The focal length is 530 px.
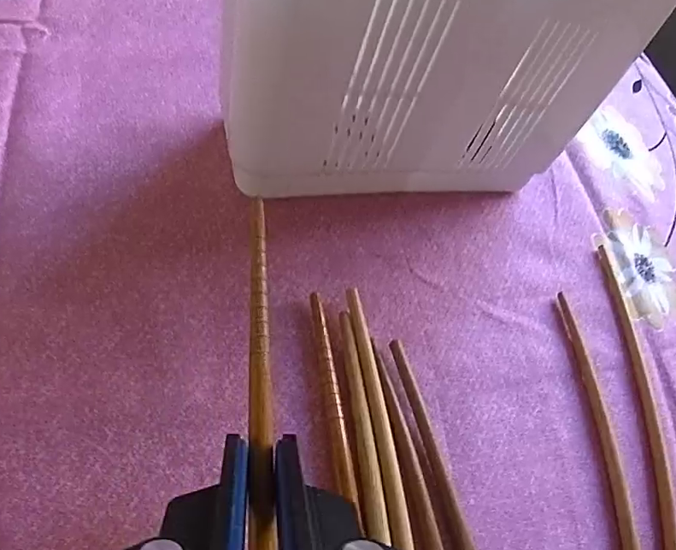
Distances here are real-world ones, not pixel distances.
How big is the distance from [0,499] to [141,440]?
5.0 cm

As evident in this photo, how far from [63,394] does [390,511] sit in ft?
0.355

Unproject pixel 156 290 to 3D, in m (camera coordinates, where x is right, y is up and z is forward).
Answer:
(-0.060, -0.005, 0.168)

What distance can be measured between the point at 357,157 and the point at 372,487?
10.8 cm

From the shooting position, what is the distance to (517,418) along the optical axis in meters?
0.177

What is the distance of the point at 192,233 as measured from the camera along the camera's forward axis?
0.594 ft

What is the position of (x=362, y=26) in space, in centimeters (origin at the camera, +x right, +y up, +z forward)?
(0.8, 6.4, 12.7)

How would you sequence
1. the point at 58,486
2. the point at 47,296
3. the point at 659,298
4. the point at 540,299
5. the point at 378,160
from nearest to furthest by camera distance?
1. the point at 58,486
2. the point at 47,296
3. the point at 378,160
4. the point at 540,299
5. the point at 659,298

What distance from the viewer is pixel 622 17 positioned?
5.21 inches

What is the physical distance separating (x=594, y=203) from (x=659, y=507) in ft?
0.475

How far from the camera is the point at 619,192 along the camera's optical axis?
0.252 metres

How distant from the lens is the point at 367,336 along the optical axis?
0.567 ft

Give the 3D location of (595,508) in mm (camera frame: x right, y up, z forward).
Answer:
(101, -84, 168)

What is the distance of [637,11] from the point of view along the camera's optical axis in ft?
0.427

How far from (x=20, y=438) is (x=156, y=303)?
0.063 m

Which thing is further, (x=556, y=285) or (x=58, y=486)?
(x=556, y=285)

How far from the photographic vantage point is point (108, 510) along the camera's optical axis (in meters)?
0.132

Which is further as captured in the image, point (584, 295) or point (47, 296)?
point (584, 295)

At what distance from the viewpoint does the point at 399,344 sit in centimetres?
17.4

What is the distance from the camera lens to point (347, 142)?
0.171 meters

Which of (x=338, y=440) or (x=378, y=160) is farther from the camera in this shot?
(x=378, y=160)

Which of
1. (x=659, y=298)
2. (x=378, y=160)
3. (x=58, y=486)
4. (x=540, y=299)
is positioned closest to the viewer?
(x=58, y=486)

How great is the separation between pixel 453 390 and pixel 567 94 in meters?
0.112
